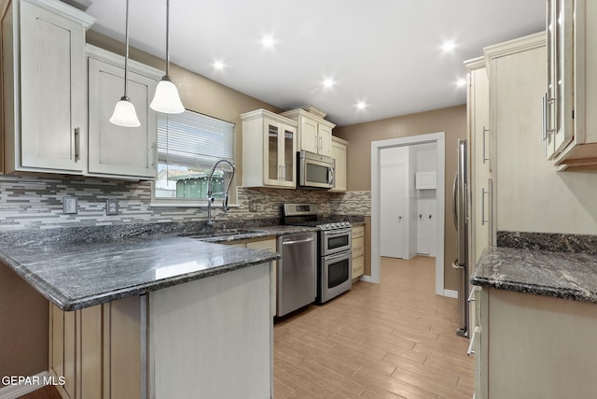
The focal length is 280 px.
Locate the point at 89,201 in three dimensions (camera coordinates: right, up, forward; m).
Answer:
(-1.51, -0.01, 2.01)

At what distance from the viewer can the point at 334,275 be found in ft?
11.3

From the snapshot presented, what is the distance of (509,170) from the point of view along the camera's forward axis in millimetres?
1695

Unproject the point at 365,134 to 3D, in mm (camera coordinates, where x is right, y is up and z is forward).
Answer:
(1034, 1013, 4328)

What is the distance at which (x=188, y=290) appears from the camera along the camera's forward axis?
104cm

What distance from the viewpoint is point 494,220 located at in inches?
68.4

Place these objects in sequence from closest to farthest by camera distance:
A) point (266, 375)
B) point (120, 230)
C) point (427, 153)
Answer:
1. point (266, 375)
2. point (120, 230)
3. point (427, 153)

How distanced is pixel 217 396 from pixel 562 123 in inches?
66.6

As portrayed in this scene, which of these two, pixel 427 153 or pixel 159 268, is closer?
pixel 159 268

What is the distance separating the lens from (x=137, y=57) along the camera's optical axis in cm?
237

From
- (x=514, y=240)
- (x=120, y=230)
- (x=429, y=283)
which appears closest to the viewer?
(x=514, y=240)

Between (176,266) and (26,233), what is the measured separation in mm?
1345

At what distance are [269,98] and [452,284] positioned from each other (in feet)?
10.7

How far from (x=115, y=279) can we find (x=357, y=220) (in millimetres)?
3713

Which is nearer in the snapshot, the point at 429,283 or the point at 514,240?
the point at 514,240

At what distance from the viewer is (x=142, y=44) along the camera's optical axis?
2312 mm

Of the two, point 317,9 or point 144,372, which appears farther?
point 317,9

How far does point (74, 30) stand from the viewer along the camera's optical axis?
1.69 m

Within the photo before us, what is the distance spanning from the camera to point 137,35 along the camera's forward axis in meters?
2.19

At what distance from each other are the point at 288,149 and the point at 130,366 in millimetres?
2760

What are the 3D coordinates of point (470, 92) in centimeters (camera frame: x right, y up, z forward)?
(136, 84, 220)

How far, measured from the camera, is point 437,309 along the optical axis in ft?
10.2

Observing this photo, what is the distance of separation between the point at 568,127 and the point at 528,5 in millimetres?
1406
